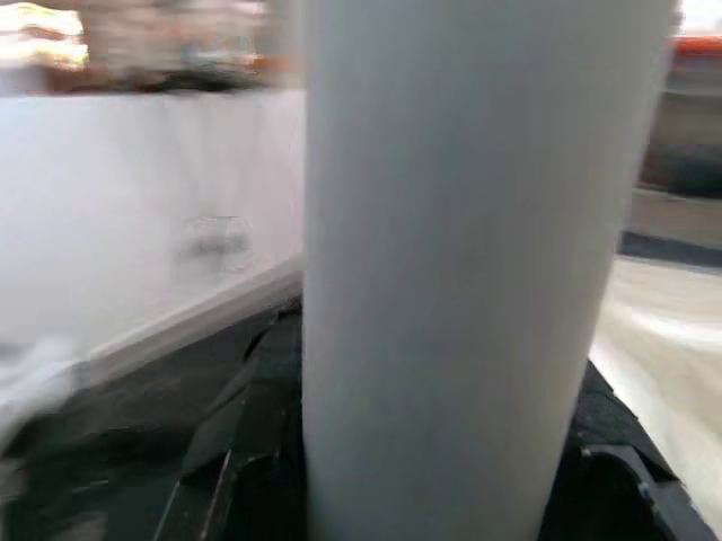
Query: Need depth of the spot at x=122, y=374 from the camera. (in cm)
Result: Roughly 33.4 centimeters.
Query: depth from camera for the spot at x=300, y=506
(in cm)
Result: 6.0 centimeters, roughly.
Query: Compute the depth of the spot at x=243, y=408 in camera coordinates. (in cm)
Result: It's roughly 6.1 centimeters from the lens.
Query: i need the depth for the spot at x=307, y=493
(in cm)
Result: 6.2 centimeters or so.
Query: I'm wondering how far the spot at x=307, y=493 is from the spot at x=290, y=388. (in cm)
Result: They're about 1.4 centimeters apart.
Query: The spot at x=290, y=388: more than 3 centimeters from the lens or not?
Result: Yep.
